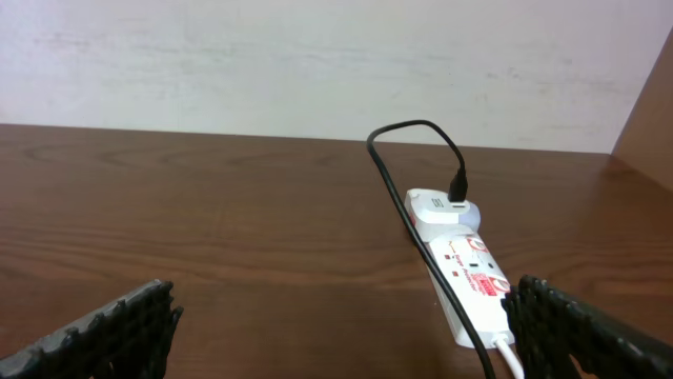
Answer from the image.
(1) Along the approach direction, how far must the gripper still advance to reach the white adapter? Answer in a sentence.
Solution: Along where the gripper points, the separation between its tips and the white adapter is 23.3 cm.
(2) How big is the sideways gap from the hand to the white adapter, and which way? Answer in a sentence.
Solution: The left/right displacement of the white adapter relative to the tool tip is 11.3 cm right.
